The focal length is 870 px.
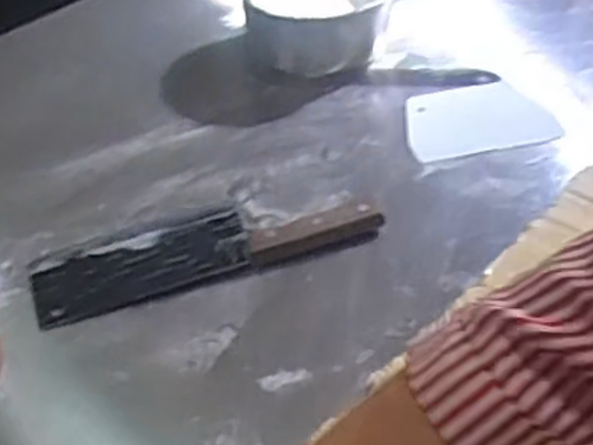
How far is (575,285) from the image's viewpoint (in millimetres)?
335

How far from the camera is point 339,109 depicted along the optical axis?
87.1 centimetres

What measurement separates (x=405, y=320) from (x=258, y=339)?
11.1cm

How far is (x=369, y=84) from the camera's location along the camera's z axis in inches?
35.60

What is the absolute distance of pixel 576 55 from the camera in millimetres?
993

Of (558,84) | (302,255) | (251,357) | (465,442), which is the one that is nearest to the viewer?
(465,442)

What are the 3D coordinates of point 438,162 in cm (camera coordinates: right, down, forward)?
(13.0, -5.5, 78.9)

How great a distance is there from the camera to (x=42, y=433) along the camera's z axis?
60.9cm

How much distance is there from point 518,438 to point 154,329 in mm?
382

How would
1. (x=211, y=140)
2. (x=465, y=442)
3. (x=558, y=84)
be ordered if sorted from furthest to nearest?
(x=558, y=84) > (x=211, y=140) > (x=465, y=442)

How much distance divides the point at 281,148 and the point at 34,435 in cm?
34.8

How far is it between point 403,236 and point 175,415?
239 millimetres

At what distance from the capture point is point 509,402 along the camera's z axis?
1.102 ft

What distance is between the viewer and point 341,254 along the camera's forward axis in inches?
28.03

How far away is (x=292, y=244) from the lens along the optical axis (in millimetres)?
713

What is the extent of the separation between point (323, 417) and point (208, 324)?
12.2cm

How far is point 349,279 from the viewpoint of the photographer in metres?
0.695

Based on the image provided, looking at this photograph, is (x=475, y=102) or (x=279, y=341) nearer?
(x=279, y=341)

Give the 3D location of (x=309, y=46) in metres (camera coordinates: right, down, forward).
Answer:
(0.013, -0.179, 0.883)

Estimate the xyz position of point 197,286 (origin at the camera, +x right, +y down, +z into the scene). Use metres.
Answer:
(-0.078, 0.050, 0.693)

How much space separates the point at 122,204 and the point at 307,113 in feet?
0.695

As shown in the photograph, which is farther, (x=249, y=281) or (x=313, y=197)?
(x=313, y=197)

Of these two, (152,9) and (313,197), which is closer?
(313,197)
